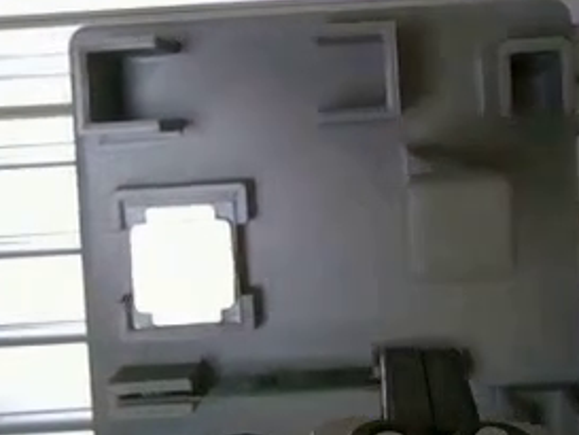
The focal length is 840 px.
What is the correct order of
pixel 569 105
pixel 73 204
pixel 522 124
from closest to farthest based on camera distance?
pixel 569 105, pixel 522 124, pixel 73 204

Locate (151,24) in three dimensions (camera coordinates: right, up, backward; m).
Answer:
(-0.059, 0.083, -0.359)

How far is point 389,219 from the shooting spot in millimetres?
358

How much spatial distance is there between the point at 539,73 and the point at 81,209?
200mm

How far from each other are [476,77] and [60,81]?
179mm

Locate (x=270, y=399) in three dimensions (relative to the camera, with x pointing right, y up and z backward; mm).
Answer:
(-7, -74, -353)

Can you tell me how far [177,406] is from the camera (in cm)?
35.0

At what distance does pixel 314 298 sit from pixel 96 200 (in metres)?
0.102

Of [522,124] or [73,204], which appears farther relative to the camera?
[73,204]

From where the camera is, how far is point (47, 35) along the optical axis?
1.195 ft

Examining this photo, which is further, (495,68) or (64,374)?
(64,374)

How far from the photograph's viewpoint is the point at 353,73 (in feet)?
1.148

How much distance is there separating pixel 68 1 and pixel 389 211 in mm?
165

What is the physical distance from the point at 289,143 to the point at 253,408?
4.33 inches

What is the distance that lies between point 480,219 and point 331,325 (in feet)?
0.520

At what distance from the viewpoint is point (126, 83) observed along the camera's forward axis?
0.359 metres

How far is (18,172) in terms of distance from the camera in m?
0.373

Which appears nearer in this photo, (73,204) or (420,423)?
(420,423)

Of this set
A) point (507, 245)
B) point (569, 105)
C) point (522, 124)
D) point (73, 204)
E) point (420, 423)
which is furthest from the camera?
point (73, 204)

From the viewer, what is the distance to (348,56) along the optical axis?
1.144 ft

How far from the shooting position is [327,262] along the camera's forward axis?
1.189ft

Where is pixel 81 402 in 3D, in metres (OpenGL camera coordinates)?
(-0.090, -0.079, -0.383)

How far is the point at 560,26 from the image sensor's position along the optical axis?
343 millimetres
